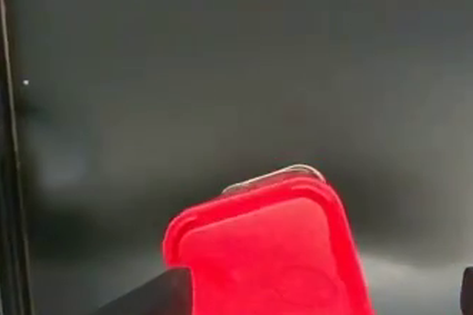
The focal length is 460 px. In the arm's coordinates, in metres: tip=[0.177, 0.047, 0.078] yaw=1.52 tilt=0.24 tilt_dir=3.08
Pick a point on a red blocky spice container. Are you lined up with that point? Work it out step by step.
Red blocky spice container: at (280, 307)
Where the gripper would land: (326, 275)
Offset right in the picture ≈ -0.012 m
Offset up in the picture ≈ -0.009 m
Picture right, in the arm's axes = (cos(yaw), sin(yaw)) = (cos(1.52), sin(1.52)) = (0.051, 0.999)
Picture up, in the arm's axes = (-sin(yaw), cos(yaw)) = (-0.999, 0.051)
Move = offset right × picture right + offset up × picture up = -0.012 × (0.051, 0.999) + (-0.009) × (-0.999, 0.051) = (0.008, -0.012) m
New position = tip + move = (0.177, 0.047) + (0.008, -0.012) = (0.185, 0.035) m
Length of the move = √(0.008² + (-0.012)²) = 0.014 m
Lined up (within 0.02 m)? 0.014 < 0.02, so yes
